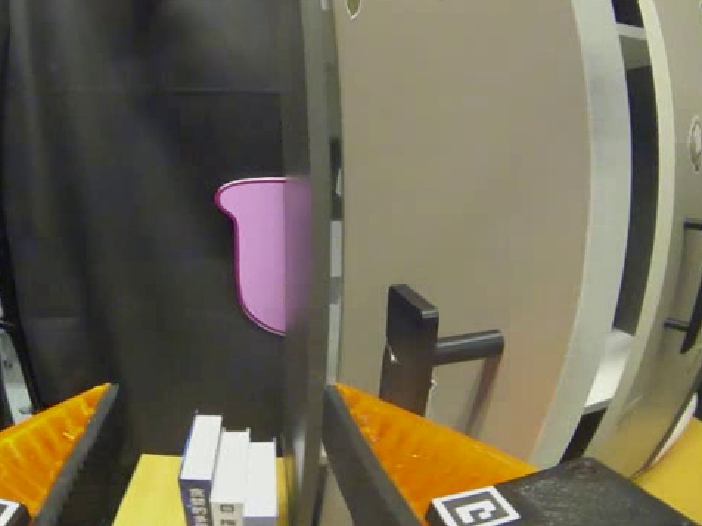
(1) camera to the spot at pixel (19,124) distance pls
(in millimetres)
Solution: It's roughly 497 mm from the lens.
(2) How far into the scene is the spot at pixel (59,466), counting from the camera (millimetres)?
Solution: Roughly 85 mm.
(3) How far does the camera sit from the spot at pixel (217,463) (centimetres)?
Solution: Roughly 51.3 cm.
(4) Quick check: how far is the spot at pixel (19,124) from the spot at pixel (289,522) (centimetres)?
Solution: Around 68.1 cm.
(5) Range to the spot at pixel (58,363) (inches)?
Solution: I'd say 24.4 in.
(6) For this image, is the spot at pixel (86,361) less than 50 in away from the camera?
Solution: Yep
